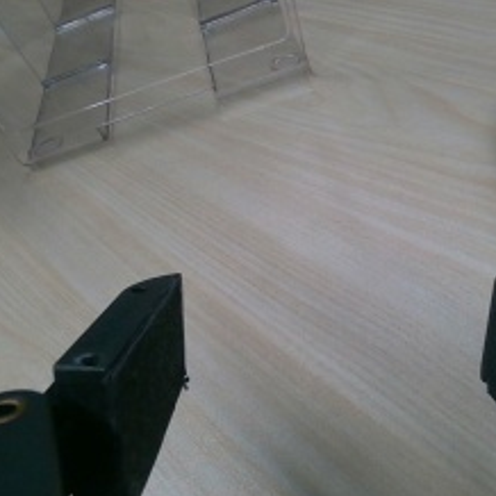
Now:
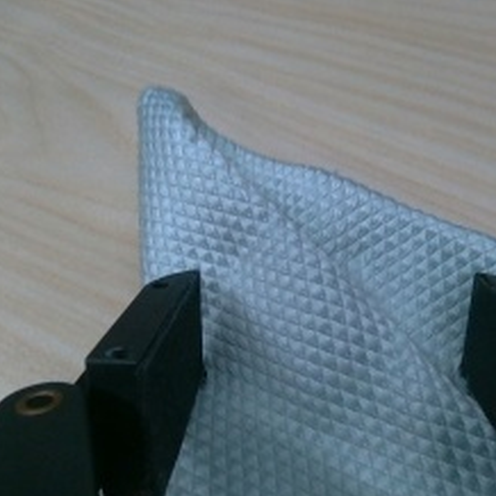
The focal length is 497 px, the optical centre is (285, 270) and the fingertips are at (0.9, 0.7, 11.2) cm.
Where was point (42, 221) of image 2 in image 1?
[404, 168]
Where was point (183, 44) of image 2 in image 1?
out of view
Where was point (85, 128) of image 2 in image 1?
[428, 111]
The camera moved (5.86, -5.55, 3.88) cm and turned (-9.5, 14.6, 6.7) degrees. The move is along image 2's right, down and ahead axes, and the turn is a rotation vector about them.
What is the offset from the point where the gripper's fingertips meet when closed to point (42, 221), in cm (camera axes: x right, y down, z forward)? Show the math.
In image 1: (404, 168)
Lens distortion: small
Without the rotation = (404, 168) rotated by (9.5, -14.6, -6.7) degrees = (260, 76)
Parallax in x = 260 - 42 = 218 px
Pixels from centre = 260 - 285 = -25 px
Depth = (focal length × move right - pixels from centre × move ahead) / parallax = (497 × 5.86 - (-25) × 3.88) / 218 = (2912.42 - (-97)) / 218 = 3009.42 / 218 = 13.8 cm
Right of the camera = (x - centre x) × depth / focal length = (42 - 285) × 13.8 / 497 = -6.7 cm
Down from the camera = (y - centre y) × depth / focal length = (221 - 270) × 13.8 / 497 = -1.4 cm
Offset = (right, down, depth) - fingertips = (-6.7, -1.4, 13.8) - (0.9, 0.7, 11.2) = (-7.6, -2.1, 2.6) cm
If I closed now, would that point be between the fingertips? no
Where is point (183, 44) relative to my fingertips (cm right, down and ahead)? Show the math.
In image 1: out of view, so can't triangulate
Estimated depth ≈ 16.3 cm
Right of the camera = (x - centre x) × depth / focal length = (183 - 285) × 16.3 / 497 = -3.3 cm
Down from the camera = (y - centre y) × depth / focal length = (44 - 270) × 16.3 / 497 = -7.4 cm
Offset = (right, down, depth) - fingertips = (-3.3, -7.4, 16.3) - (0.9, 0.7, 11.2) = (-4.2, -8.1, 5.1) cm
If I closed now, would that point be between the fingertips? no
